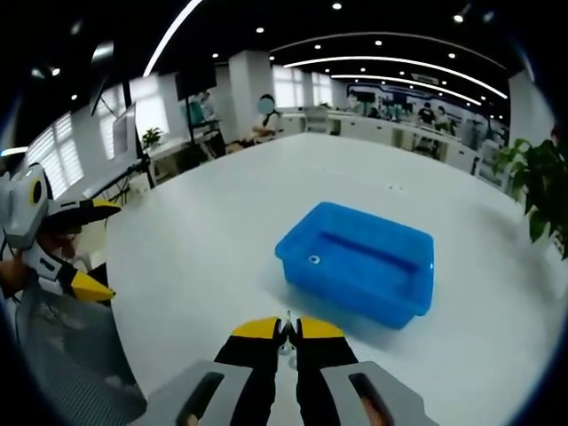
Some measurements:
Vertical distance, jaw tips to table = 2.5 inches
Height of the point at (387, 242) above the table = 0.9 inches
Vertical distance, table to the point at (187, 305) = 0.0 inches
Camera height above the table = 7.4 inches
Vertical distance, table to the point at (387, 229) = 1.7 inches
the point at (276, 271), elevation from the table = 0.0 inches
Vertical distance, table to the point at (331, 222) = 1.1 inches
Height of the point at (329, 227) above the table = 0.8 inches
